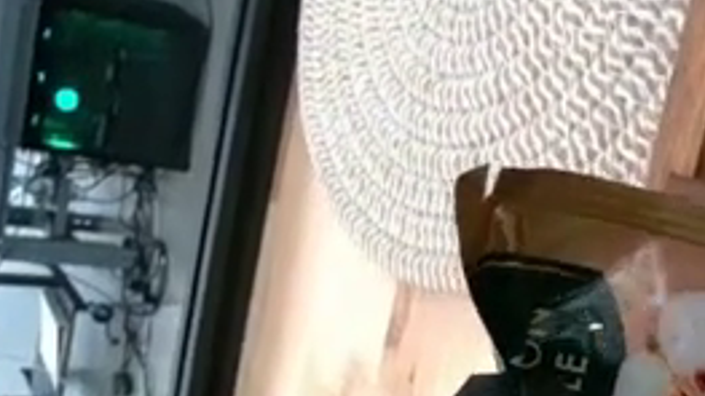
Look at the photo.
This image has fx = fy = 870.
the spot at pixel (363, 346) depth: 11 in
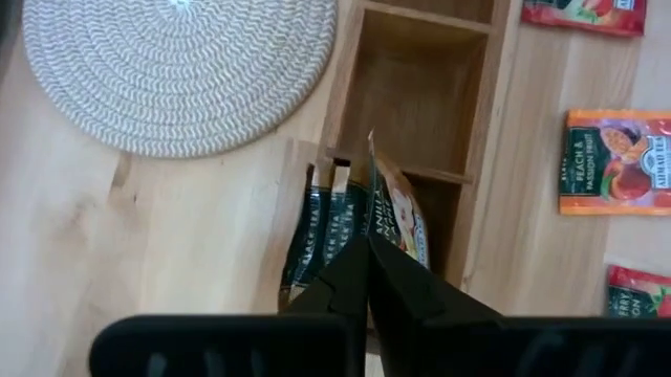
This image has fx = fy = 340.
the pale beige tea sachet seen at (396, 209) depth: 6 in
